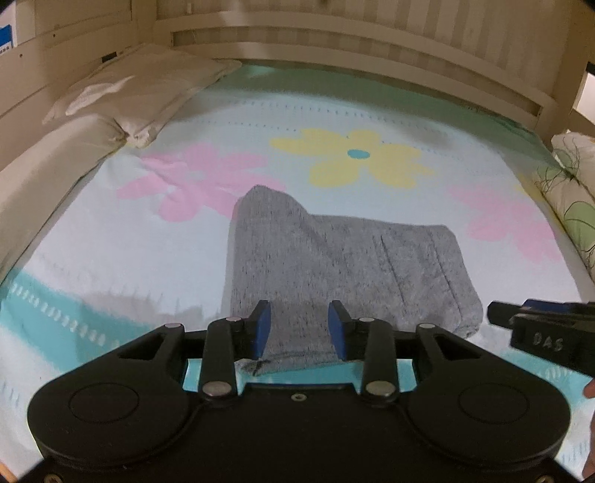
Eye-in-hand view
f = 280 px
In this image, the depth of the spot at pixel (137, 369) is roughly 6.2 centimetres.
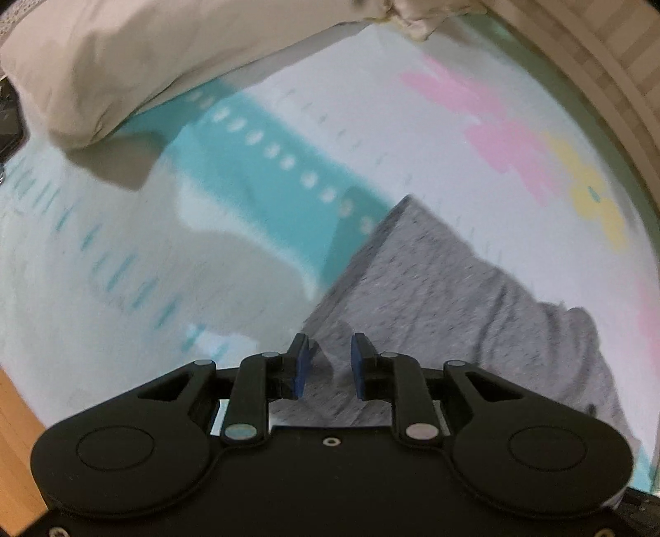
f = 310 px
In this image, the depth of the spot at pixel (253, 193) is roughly 20.2 centimetres.
